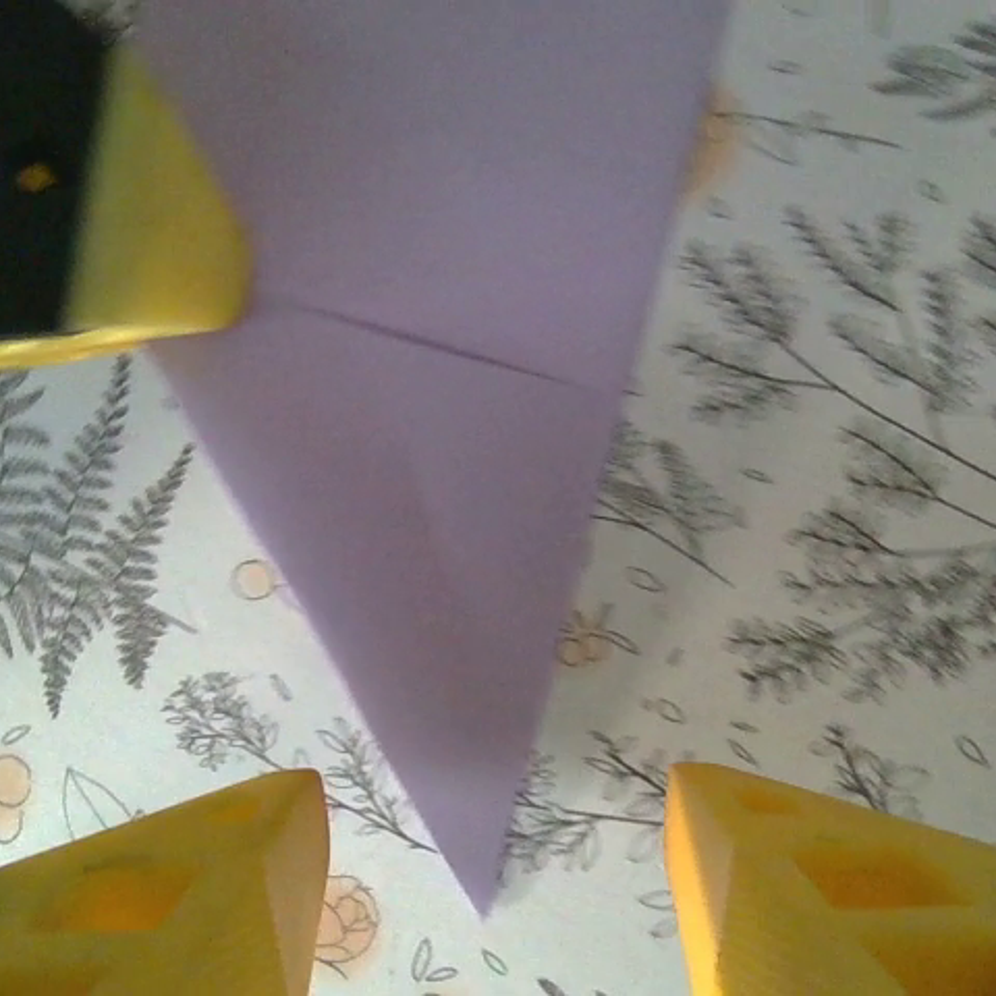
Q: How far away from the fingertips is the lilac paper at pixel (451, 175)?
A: Around 12.1 cm, I'd say.
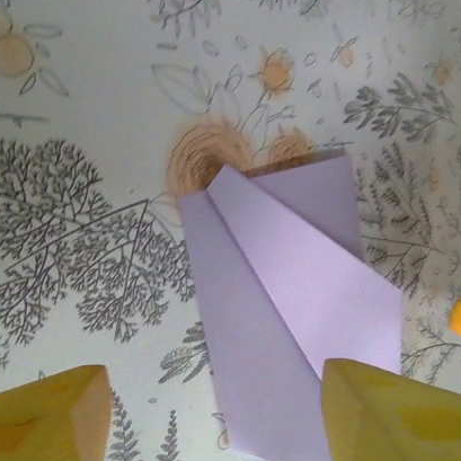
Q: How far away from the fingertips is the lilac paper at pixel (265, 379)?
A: Around 10.0 cm, I'd say.
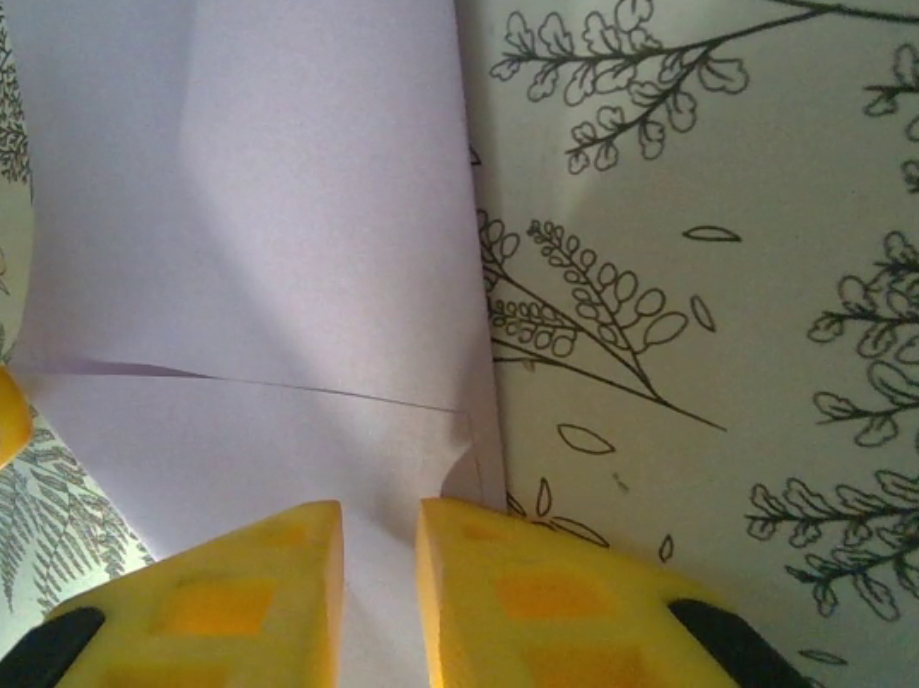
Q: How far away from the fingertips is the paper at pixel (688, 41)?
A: Around 7.1 cm, I'd say.
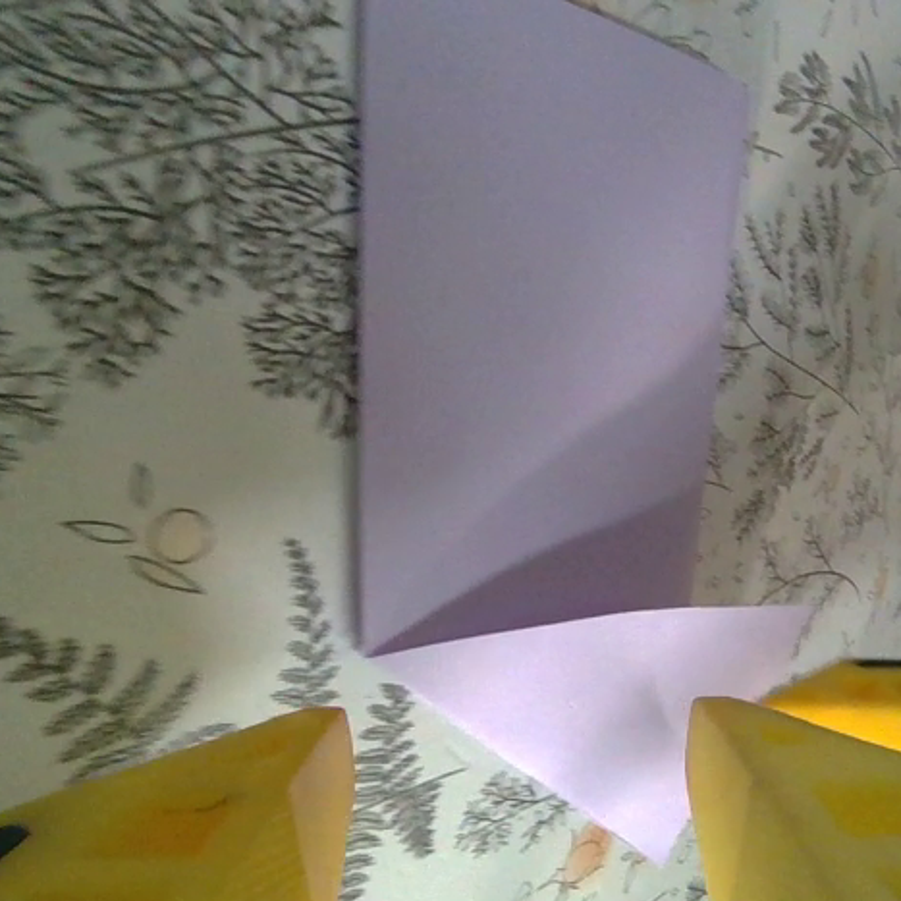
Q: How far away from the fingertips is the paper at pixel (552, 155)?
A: Around 9.5 cm, I'd say.
